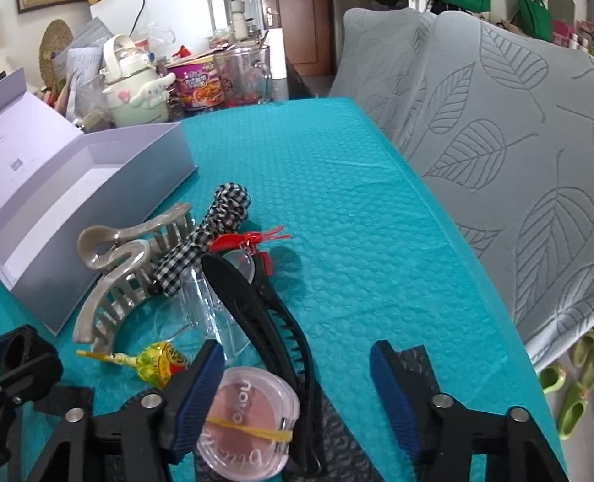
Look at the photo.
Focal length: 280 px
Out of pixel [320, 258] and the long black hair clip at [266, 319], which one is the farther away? Pixel [320, 258].
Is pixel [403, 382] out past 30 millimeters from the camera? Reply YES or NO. YES.
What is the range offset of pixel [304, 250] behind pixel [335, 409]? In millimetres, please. 74 millimeters.
